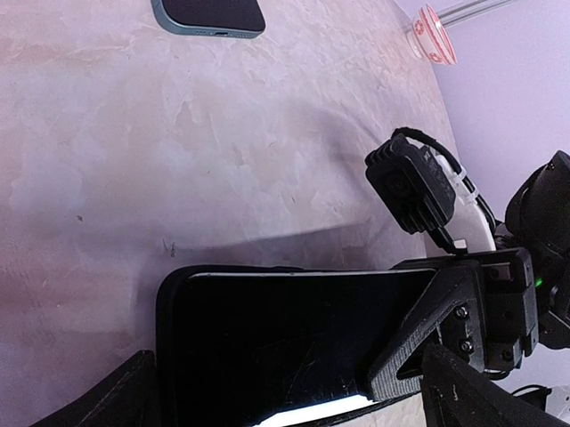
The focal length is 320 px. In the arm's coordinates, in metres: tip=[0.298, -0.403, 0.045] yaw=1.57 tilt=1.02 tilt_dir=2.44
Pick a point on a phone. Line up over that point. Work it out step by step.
Phone: pixel (216, 18)
Going straight down, the gripper lands at: (259, 363)
Offset right in the image ≈ -0.021 m
Offset up in the image ≈ 0.159 m
Image right, in the arm's axes = (cos(yaw), sin(yaw)) = (cos(1.57), sin(1.57)) = (0.001, 1.000)
Image up, in the arm's axes = (-sin(yaw), cos(yaw)) = (-1.000, 0.001)
Move = offset right × image right + offset up × image up = -0.021 × (0.001, 1.000) + 0.159 × (-1.000, 0.001) = (-0.159, -0.021) m
New position = tip + move = (0.298, -0.403) + (-0.159, -0.021) = (0.139, -0.424) m
Distance to move = √((-0.159)² + (-0.021)²) = 0.160 m
Lined up already (within 0.02 m)? 0.160 ≥ 0.02, so no
